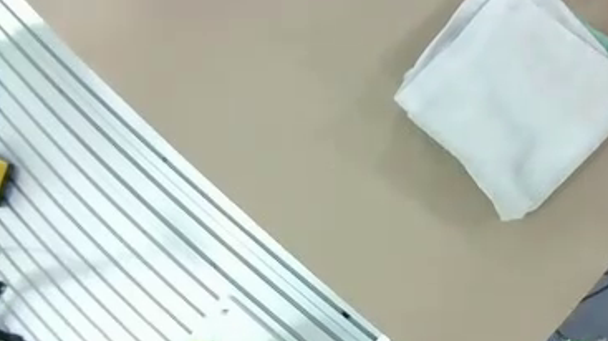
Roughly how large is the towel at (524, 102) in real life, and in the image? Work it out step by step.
Actual span ≈ 17.8 cm
Edge pixels: (447, 25), (583, 161)
Span in pixels = √((583 − 447)² + (161 − 25)²) = 192 px
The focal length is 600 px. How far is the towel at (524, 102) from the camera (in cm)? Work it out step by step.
Depth = focal length × actual span / span in pixels = 600 × 17.8 / 192 = 55.6 cm
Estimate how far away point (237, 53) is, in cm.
59.4
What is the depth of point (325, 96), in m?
0.587
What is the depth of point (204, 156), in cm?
59.2
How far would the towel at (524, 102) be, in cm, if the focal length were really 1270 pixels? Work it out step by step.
Depth = focal length × actual span / span in pixels = 1270 × 17.8 / 192 = 117.7 cm
